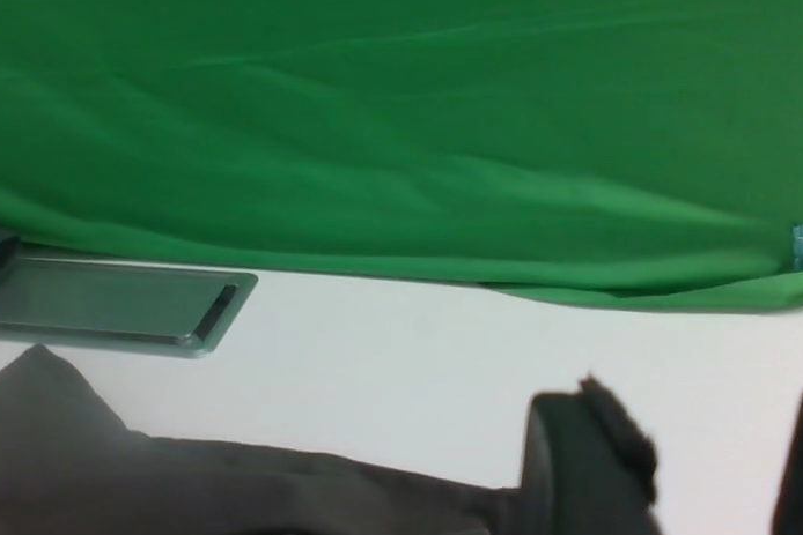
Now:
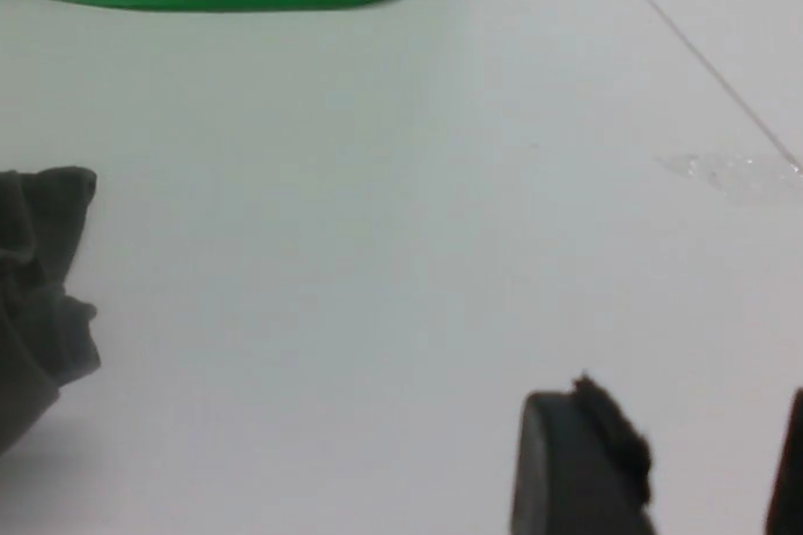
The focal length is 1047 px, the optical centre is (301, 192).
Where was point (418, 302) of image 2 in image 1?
out of view
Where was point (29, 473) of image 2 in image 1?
out of view
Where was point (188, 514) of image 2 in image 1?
out of view
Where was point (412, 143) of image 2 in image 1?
out of view
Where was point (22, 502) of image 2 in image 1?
out of view
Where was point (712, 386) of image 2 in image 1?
out of view
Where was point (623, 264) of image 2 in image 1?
out of view
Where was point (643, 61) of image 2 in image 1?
out of view
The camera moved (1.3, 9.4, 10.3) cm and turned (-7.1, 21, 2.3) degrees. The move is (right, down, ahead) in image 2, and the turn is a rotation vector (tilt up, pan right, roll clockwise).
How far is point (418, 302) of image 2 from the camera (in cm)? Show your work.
In image 1: out of view, so can't triangulate
Estimated depth ~ 39.7 cm
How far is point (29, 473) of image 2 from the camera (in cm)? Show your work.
In image 1: out of view, so can't triangulate
Estimated depth ~ 32.5 cm
